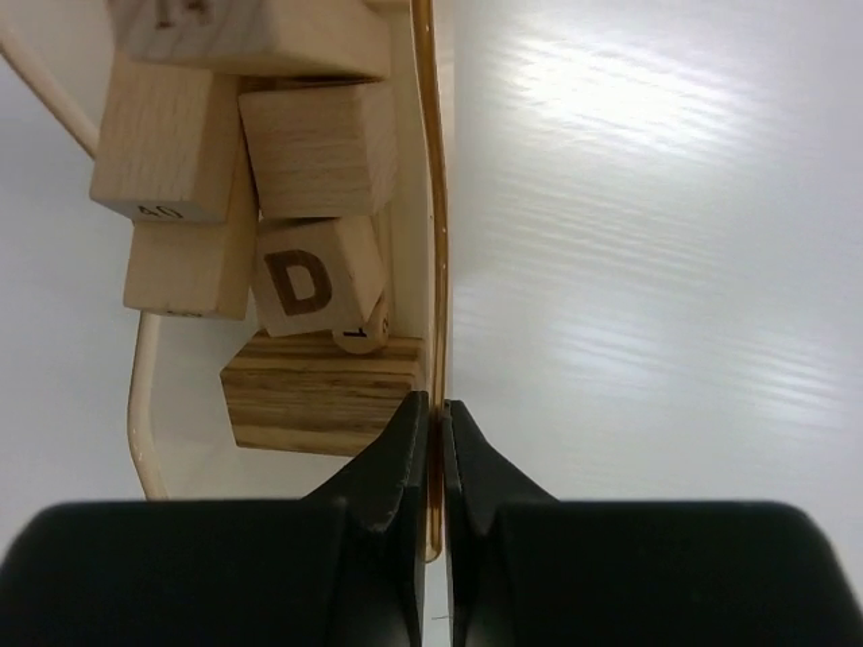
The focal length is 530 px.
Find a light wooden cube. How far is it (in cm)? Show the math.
Position in the image: (321, 142)
Edge pixels: (315, 87), (326, 216)
Size in pixels = √((326 - 315)² + (216 - 87)²) = 129 px
True size ≈ 2.7 cm
Depth = focal length × true size / size in pixels = 530 × 2.7 / 129 = 11.1 cm
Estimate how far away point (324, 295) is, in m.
0.130
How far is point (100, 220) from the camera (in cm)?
17.4
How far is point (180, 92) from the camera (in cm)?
10.2
